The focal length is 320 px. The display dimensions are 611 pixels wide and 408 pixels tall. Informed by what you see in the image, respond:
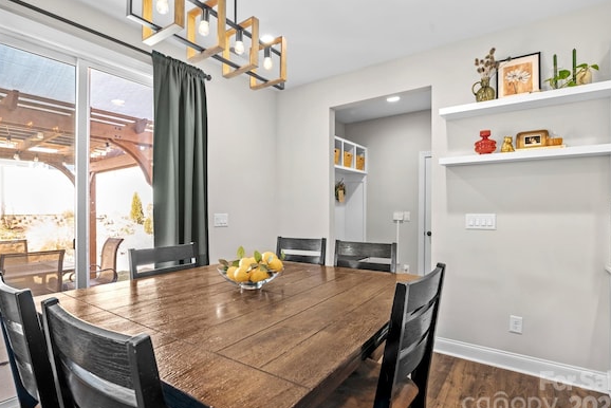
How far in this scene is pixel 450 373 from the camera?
2409 mm

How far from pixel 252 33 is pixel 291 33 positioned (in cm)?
122

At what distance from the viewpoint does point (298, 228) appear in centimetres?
380

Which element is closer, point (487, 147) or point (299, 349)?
point (299, 349)

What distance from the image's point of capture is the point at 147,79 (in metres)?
2.79

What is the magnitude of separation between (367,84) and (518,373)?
282cm

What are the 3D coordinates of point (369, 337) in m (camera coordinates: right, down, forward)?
(0.20, 0.42, 1.00)

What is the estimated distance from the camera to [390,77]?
3.14 meters

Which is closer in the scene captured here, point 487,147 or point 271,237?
point 487,147

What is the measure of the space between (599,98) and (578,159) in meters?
0.42

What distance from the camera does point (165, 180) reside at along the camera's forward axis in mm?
2643

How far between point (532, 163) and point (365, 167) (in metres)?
2.69

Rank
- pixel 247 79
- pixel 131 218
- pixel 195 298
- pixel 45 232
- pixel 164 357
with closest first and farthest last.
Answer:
pixel 164 357
pixel 195 298
pixel 45 232
pixel 131 218
pixel 247 79

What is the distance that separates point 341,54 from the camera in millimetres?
3027

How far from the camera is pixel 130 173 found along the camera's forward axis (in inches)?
107

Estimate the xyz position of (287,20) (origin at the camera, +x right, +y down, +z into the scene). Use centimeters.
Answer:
(-14, -141, 251)

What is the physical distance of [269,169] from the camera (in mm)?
3856

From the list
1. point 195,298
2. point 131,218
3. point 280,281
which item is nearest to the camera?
point 195,298

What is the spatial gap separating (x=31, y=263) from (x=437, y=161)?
3.11 m

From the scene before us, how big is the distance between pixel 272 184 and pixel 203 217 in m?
1.19

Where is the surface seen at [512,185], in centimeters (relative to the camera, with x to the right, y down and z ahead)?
(161, -14, 251)

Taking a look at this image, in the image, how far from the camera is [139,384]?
1.92ft

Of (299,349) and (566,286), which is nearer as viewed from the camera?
(299,349)
